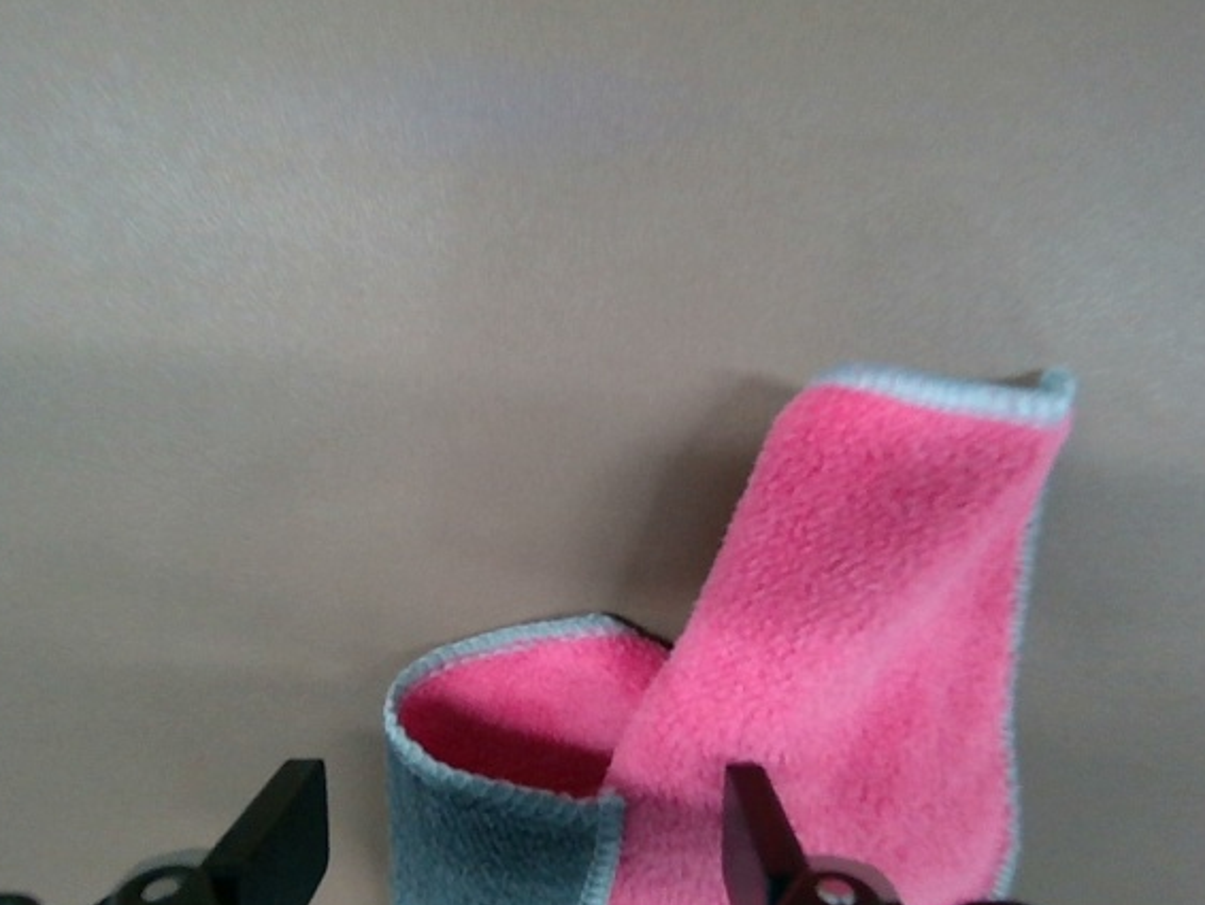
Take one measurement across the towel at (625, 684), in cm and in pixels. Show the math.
Actual size: about 13.4 cm
Endpoints: (394, 684), (1012, 684)
Size in pixels = 1012 - 394 = 618 px
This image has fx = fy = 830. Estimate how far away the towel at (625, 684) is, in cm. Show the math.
Distance = focal length * actual size / size in pixels = 830 * 13.4 / 618 = 18.0 cm
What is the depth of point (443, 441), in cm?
17.8
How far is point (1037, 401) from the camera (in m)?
0.142
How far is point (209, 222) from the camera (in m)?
0.171
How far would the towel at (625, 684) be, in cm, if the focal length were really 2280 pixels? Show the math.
Distance = focal length * actual size / size in pixels = 2280 * 13.4 / 618 = 49.4 cm
